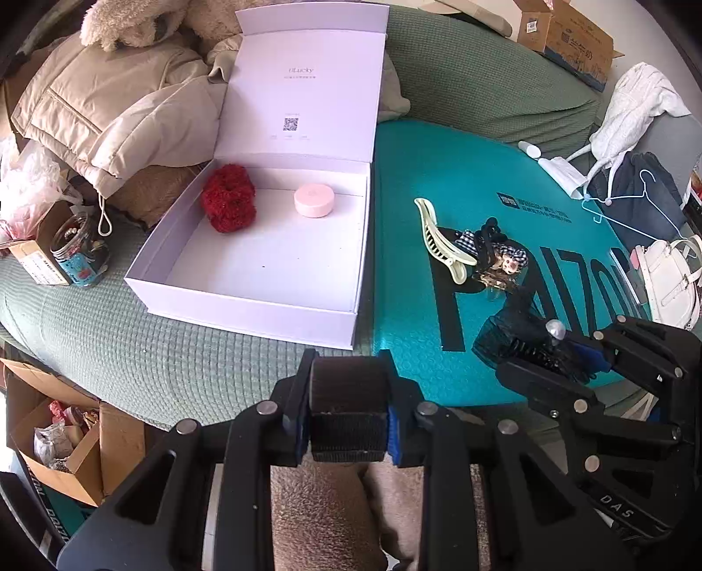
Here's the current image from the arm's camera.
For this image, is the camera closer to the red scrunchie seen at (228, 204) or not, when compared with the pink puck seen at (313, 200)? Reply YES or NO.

YES

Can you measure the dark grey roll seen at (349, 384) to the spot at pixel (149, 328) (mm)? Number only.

253

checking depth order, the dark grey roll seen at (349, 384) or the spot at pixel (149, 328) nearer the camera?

dark grey roll seen at (349, 384)

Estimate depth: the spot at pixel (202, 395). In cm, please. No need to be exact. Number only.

22

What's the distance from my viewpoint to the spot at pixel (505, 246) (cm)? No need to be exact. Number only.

30

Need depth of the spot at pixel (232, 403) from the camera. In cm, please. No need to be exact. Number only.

22

